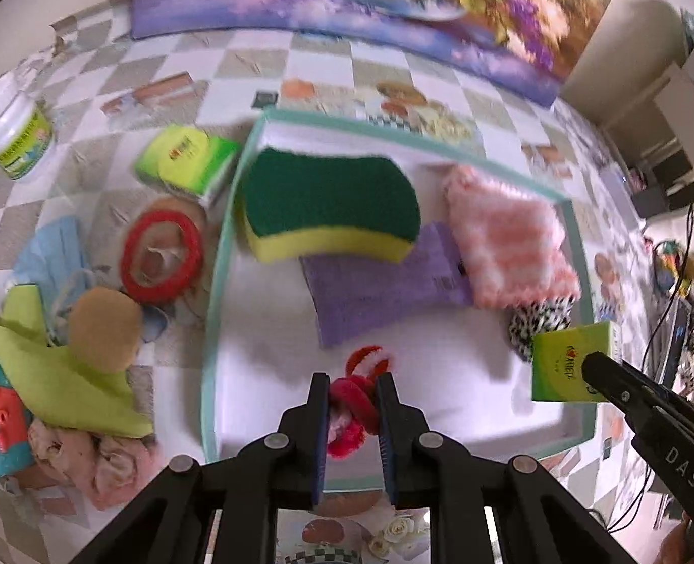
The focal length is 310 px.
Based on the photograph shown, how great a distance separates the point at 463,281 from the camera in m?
0.195

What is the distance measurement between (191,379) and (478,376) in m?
0.190

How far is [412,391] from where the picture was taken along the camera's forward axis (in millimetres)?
184

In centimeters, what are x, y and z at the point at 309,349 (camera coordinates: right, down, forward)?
(-2.2, 3.9, 17.7)

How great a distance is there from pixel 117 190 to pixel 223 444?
0.193 meters

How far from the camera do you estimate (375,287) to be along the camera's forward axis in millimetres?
176

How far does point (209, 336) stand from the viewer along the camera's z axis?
0.144 metres

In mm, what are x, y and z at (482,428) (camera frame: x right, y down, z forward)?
(97, 103, 188)

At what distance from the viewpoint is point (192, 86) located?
0.715 ft

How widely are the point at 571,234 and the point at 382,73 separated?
0.832 ft

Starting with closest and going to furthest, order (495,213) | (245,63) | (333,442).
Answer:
(333,442), (495,213), (245,63)

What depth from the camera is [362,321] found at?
0.174 metres

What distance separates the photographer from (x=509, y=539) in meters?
0.047

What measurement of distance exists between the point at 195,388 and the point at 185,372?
1.1cm

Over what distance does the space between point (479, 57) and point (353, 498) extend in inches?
19.28

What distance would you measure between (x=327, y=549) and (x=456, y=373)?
14.8 cm

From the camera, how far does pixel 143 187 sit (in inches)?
7.19

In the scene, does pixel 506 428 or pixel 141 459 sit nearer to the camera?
pixel 141 459

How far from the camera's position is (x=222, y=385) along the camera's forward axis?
0.158 m

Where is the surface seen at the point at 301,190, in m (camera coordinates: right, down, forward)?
(-0.025, -0.050, 0.162)

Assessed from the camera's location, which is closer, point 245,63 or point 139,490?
point 139,490

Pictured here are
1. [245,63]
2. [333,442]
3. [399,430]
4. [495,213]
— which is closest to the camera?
[399,430]
